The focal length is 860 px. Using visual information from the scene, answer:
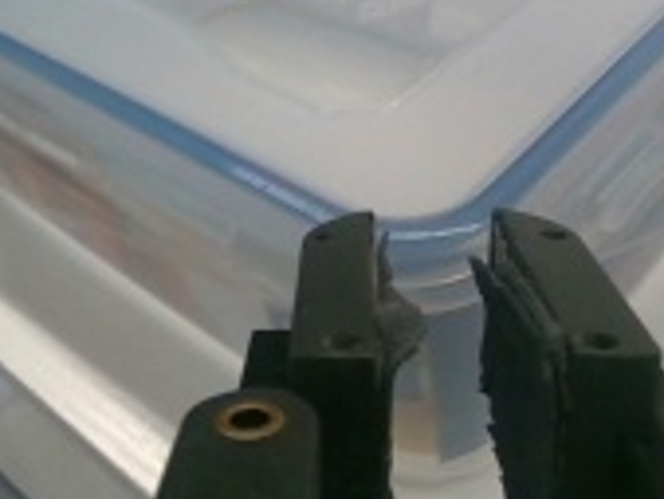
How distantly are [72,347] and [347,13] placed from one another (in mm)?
99

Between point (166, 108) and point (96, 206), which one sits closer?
point (166, 108)

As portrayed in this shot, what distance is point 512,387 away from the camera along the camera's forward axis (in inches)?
3.24

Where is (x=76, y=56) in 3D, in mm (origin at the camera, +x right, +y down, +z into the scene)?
(-48, -36, 162)

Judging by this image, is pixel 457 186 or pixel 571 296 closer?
pixel 571 296

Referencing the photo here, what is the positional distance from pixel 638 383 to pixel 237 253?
0.057 metres

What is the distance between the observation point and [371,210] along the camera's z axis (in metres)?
0.097

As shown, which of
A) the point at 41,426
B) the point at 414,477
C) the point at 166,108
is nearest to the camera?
the point at 166,108

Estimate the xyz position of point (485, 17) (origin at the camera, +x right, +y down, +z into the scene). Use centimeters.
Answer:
(2.7, -4.1, 15.1)

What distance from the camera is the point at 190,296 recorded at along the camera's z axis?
0.183 meters

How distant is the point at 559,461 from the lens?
7.4 cm

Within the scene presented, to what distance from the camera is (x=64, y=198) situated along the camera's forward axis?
200 millimetres

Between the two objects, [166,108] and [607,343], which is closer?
[607,343]

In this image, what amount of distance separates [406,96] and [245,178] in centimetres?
3.8

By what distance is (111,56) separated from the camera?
0.160m

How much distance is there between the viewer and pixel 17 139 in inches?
7.08

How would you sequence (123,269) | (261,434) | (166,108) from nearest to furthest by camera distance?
(261,434)
(166,108)
(123,269)

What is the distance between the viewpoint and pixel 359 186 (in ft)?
0.332

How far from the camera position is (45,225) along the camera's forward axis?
0.752ft

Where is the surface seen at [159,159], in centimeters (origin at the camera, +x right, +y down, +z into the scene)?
(-2.5, -1.3, 12.4)

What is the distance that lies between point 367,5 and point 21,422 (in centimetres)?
33.6

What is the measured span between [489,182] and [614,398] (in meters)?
0.036
